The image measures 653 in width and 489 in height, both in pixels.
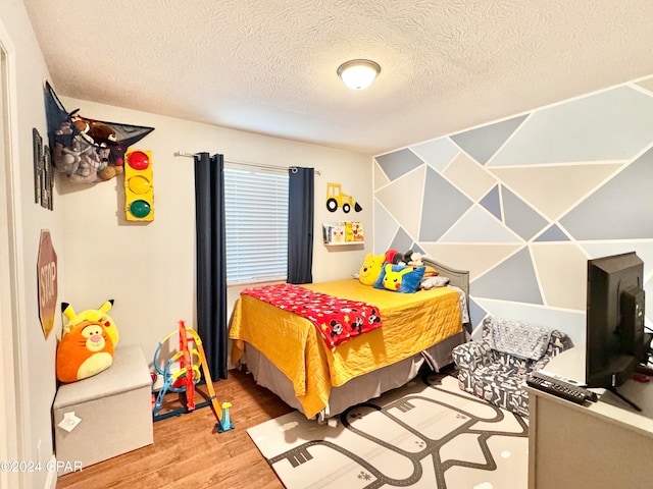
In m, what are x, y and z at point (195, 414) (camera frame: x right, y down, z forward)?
(-1.00, 1.29, 2.29)

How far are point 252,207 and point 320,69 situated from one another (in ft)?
5.28

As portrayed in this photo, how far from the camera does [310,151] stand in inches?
139

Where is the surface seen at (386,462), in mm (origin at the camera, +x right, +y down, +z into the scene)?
(355, 1294, 1793)

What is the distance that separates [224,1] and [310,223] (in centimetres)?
227

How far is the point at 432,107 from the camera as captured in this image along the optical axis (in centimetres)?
251

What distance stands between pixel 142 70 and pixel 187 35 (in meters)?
0.56

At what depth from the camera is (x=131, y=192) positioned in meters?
2.46

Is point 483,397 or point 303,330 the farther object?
point 483,397

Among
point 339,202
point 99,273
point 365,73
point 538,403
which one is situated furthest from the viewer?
point 339,202

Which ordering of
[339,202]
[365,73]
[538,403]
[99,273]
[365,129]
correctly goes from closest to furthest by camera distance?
1. [538,403]
2. [365,73]
3. [99,273]
4. [365,129]
5. [339,202]

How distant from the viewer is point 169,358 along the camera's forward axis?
272 cm

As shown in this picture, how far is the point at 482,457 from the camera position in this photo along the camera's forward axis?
1.81m

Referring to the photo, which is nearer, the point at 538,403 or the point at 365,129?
the point at 538,403

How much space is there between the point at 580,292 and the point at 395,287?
1.46 meters

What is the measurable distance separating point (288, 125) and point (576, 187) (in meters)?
2.48

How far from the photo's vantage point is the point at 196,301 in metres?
2.82

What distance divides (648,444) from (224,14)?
2.38 m

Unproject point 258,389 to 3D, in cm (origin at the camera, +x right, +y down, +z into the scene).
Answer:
(-60, 129, 268)

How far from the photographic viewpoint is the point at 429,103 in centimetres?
243

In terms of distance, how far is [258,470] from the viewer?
174 centimetres

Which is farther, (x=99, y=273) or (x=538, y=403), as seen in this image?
(x=99, y=273)

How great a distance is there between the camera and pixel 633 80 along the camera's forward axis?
2.09 meters
